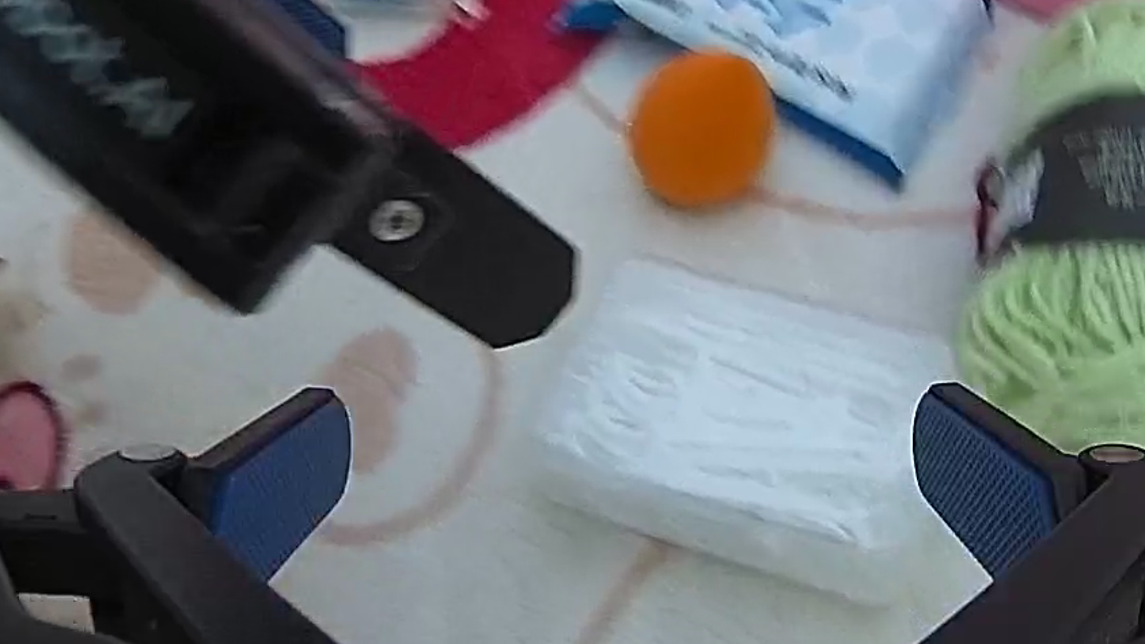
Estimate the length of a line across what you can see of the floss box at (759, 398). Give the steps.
Physical size ≈ 6.3 cm
Edge pixels: (712, 558), (790, 297)
Size in pixels = √((790 − 712)² + (558 − 297)²) = 272 px
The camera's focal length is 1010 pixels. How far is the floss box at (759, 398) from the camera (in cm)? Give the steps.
Depth = focal length × physical size / size in pixels = 1010 × 6.3 / 272 = 23.4 cm
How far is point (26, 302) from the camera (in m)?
0.262
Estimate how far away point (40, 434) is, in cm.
23.8
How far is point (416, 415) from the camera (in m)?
0.248
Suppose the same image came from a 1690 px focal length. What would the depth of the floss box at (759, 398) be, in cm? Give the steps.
Depth = focal length × physical size / size in pixels = 1690 × 6.3 / 272 = 39.1 cm
